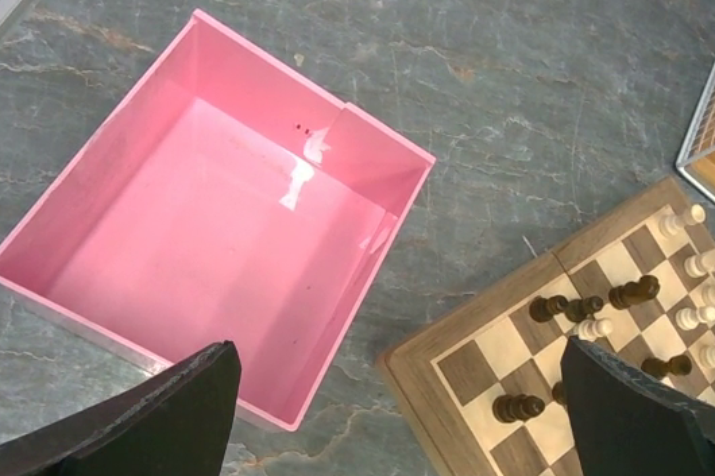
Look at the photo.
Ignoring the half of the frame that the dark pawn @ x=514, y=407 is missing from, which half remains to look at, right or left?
right
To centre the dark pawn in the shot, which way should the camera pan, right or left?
right
